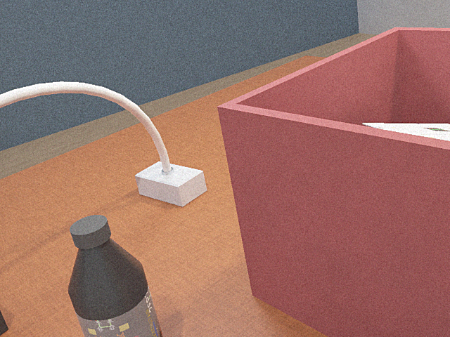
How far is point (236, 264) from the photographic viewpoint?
24.85 inches

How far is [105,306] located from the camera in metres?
0.410

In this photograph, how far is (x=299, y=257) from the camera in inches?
18.96

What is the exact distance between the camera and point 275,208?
0.478 metres

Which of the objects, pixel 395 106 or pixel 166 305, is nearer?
pixel 166 305

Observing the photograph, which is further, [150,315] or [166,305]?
[166,305]

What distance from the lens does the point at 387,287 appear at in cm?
41.3

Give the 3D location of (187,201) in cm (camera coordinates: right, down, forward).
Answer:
(-5.7, 5.0, 79.1)

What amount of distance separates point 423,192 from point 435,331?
117mm

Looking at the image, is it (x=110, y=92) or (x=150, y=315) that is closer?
(x=150, y=315)

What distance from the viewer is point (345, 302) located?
1.506 ft

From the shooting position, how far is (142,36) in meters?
3.974

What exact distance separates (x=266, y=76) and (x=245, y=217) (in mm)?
895

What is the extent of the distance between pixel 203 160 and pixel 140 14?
10.662ft

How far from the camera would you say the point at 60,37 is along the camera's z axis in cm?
366.8

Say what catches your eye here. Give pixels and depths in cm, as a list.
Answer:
- bottle (109, 285): 41.0 cm

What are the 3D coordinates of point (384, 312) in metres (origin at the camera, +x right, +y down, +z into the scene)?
(0.130, 0.117, 0.427)

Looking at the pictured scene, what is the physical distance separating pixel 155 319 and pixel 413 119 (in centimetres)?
41.9
